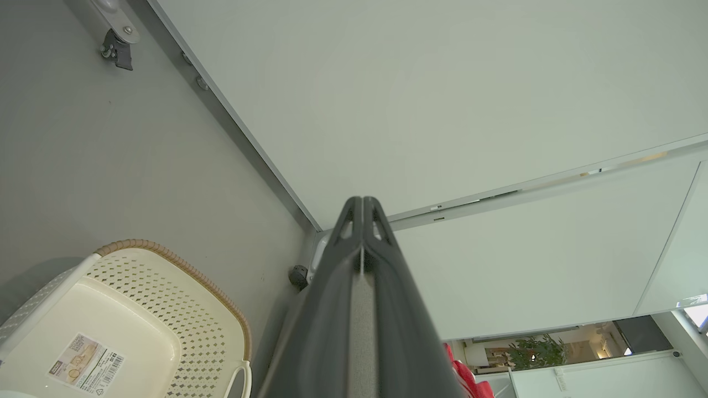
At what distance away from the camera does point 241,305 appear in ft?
2.136

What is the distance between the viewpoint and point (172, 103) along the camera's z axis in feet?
2.027

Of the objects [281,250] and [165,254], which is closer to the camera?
[165,254]

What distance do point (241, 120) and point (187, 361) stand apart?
545 millimetres

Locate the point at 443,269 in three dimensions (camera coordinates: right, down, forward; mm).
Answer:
(354, 311, 1070)

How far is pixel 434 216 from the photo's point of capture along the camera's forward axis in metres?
0.903

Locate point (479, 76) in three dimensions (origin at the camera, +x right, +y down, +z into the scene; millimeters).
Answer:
(283, -258, 606)

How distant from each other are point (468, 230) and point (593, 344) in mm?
4565

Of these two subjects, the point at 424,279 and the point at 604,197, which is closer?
the point at 604,197

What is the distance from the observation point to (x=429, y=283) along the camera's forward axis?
1.134m

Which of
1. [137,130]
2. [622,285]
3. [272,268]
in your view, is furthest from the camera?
[622,285]

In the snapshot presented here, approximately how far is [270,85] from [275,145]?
16.6cm

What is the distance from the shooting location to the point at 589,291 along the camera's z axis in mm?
1102

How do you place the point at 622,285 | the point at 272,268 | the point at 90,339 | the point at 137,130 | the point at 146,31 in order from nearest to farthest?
the point at 90,339 < the point at 137,130 < the point at 146,31 < the point at 272,268 < the point at 622,285

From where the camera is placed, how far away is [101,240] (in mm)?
423

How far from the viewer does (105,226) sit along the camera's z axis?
1.424ft

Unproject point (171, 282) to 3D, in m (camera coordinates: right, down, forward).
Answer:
(-0.281, 0.142, 0.411)

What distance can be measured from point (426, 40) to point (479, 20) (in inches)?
4.24

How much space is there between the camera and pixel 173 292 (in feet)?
1.400

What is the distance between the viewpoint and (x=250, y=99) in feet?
2.203

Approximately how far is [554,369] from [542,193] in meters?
3.566

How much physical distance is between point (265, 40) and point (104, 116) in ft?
1.121

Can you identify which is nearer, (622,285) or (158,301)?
(158,301)
